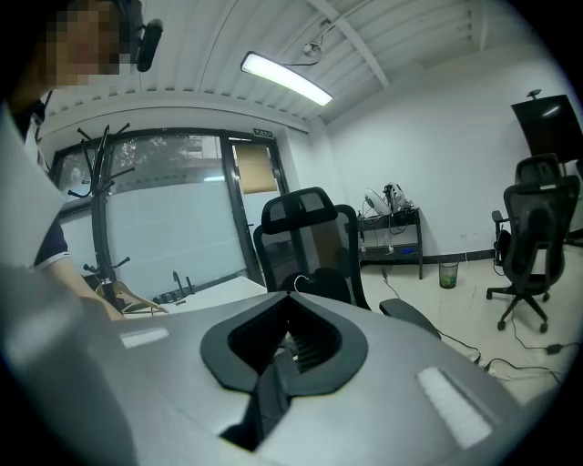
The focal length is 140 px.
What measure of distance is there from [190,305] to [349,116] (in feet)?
10.949

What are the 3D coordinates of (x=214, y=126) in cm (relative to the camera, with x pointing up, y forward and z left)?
(147.3, 154.7, 110.3)

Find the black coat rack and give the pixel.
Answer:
[102, 209]

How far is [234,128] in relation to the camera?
172.5cm

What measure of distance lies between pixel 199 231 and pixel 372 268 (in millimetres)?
2482

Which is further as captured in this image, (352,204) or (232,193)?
(352,204)

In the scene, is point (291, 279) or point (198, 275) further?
point (198, 275)

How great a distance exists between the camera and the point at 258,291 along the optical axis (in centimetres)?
102.9

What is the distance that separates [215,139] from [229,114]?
42.0cm

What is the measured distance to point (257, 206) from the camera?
76.18 inches

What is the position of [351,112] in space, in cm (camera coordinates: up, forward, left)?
(197.4, 178.6, -100.6)

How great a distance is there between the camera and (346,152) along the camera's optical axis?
2.065m

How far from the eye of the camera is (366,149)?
5.927ft

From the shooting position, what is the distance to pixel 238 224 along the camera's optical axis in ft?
5.604

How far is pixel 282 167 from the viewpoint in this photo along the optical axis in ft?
7.312

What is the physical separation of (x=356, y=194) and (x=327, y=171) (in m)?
0.638

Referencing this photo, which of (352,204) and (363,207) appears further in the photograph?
(352,204)

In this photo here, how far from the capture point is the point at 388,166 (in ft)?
5.373
